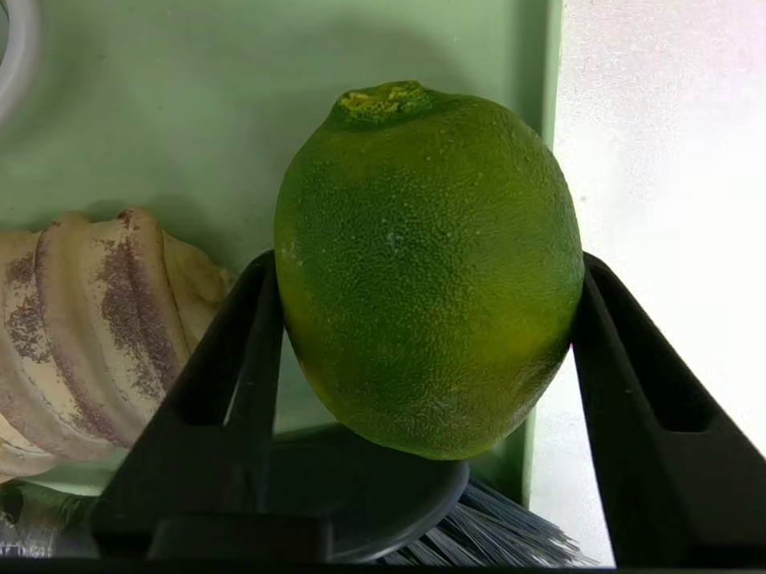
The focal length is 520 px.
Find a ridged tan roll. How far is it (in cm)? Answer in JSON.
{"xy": [32, 331], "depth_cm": 11.4}
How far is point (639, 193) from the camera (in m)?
0.145
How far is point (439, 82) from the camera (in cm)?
12.9
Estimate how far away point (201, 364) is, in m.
0.092
